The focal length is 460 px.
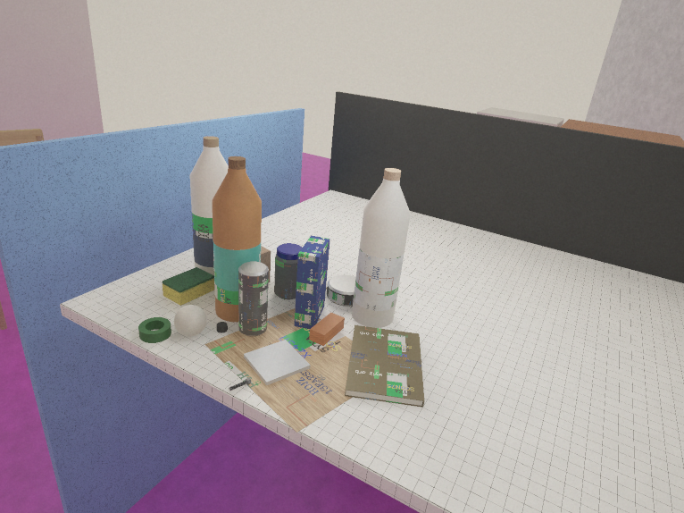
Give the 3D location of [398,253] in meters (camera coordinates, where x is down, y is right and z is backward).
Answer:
(-0.006, 0.107, -0.859)

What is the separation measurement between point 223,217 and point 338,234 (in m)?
0.568

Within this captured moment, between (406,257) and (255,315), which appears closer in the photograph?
(255,315)

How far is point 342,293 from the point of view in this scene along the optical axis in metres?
0.968

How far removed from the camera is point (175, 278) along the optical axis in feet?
3.128

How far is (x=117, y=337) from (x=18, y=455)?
120.0 cm

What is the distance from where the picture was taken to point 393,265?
865 mm

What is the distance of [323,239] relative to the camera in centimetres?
89.8

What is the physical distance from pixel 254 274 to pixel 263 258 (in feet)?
0.689

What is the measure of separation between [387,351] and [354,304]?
5.55 inches

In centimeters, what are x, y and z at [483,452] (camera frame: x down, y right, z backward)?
(28.2, 20.3, -65.9)

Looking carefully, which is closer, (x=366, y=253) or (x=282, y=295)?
(x=366, y=253)

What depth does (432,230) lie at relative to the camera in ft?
4.714

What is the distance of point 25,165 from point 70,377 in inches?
21.04

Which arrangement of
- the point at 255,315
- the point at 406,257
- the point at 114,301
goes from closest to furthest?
the point at 255,315
the point at 114,301
the point at 406,257

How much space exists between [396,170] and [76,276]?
788 mm

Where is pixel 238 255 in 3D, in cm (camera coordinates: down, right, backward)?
(-0.2, -18.7, -83.3)

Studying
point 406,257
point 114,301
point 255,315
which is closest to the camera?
point 255,315

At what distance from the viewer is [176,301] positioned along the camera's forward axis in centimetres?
93.1

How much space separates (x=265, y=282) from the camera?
819 millimetres

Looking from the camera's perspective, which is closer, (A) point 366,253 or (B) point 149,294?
(A) point 366,253

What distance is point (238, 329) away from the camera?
2.840 ft

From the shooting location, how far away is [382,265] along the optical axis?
2.819ft
